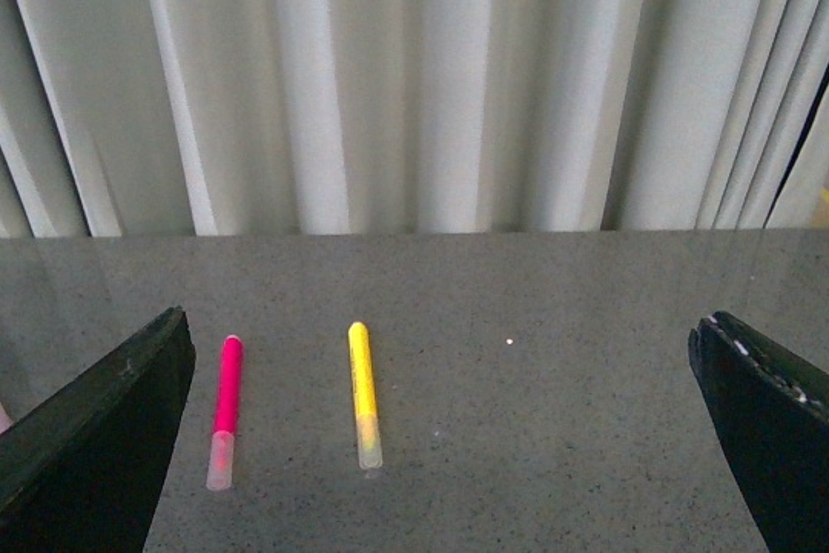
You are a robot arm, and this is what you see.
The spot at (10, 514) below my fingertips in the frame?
yes
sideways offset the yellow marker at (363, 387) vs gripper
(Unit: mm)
24 to the left
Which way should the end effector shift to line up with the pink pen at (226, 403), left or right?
left
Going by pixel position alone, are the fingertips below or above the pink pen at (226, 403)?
above
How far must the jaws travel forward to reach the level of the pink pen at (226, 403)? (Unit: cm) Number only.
23
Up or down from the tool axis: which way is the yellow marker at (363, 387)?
down
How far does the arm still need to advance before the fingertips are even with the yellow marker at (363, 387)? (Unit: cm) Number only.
25
